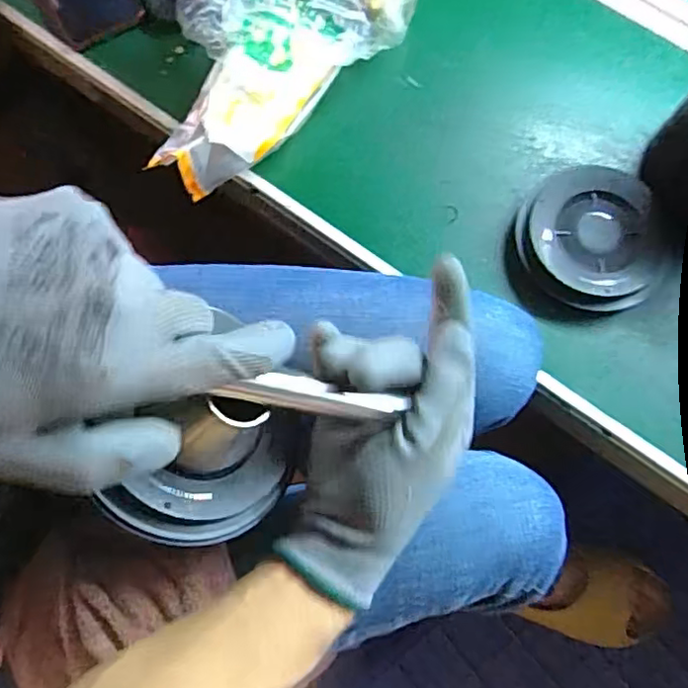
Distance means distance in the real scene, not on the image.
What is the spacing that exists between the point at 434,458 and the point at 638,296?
0.927 feet

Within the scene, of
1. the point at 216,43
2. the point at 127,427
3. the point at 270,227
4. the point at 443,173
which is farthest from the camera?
the point at 270,227

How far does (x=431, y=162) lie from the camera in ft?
1.765

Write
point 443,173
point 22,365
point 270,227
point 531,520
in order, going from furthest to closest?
point 270,227, point 443,173, point 531,520, point 22,365

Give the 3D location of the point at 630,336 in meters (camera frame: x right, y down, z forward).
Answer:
(0.230, -0.006, 0.500)

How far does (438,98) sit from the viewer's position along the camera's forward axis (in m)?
0.551

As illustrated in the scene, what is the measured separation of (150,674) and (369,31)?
0.482 metres

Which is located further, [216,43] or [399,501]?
[216,43]

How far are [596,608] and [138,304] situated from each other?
727mm

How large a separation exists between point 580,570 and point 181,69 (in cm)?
70.6

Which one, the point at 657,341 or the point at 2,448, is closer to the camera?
the point at 2,448

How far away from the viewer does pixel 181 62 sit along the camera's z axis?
0.571 metres

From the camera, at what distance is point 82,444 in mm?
216

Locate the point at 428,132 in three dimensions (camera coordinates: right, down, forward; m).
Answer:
(0.074, -0.184, 0.543)

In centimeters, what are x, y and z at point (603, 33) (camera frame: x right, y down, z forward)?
(23.8, -28.5, 57.0)

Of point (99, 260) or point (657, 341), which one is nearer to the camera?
point (99, 260)

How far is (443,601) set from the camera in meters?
0.363

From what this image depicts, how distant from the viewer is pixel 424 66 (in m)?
0.558

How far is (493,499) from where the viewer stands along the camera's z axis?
366mm

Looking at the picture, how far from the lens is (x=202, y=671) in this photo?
0.928 ft

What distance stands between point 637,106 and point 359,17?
0.260m

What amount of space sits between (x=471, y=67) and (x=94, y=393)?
480mm

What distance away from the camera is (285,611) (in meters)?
0.298
